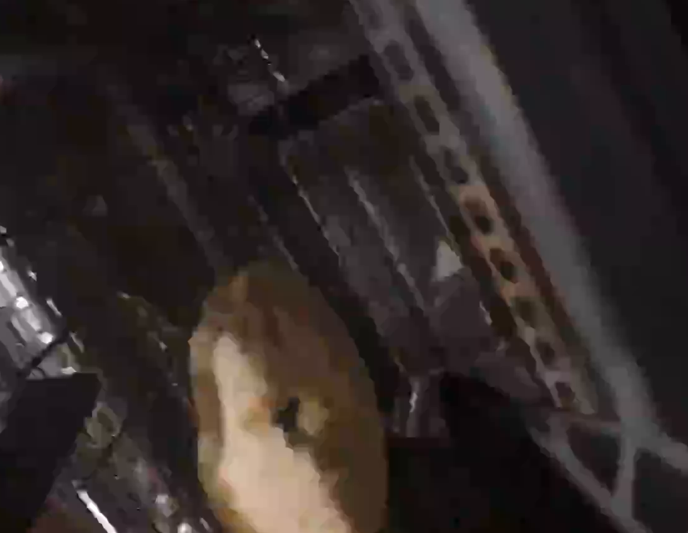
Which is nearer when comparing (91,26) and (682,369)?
(682,369)

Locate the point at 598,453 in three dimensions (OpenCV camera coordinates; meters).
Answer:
(0.036, 0.026, 0.087)

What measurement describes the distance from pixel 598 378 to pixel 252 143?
1.034 ft

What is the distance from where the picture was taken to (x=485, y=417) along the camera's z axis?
10.6 centimetres

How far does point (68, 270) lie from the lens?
21.8 centimetres

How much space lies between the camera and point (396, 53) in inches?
5.41

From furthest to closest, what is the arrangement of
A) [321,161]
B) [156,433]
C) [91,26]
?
1. [321,161]
2. [156,433]
3. [91,26]

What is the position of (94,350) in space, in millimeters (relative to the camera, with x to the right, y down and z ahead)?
(-88, 31, 210)

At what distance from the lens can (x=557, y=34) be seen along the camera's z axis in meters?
0.07

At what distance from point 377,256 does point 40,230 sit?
0.828ft

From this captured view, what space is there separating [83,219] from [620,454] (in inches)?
8.82

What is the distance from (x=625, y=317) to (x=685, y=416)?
0.064 feet

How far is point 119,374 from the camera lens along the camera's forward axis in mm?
219

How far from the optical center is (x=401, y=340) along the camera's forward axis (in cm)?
44.4

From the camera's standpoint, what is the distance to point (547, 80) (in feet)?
0.24

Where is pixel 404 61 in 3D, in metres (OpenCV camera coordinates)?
(0.014, -0.047, 0.137)

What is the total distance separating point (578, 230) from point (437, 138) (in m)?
0.07

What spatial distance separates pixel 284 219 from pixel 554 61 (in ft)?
1.08

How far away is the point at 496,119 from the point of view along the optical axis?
0.258ft

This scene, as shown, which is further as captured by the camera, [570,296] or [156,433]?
[156,433]

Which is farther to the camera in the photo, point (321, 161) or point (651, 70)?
point (321, 161)

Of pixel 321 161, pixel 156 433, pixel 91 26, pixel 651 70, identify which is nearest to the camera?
pixel 651 70

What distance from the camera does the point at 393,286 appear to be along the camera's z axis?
0.43 m
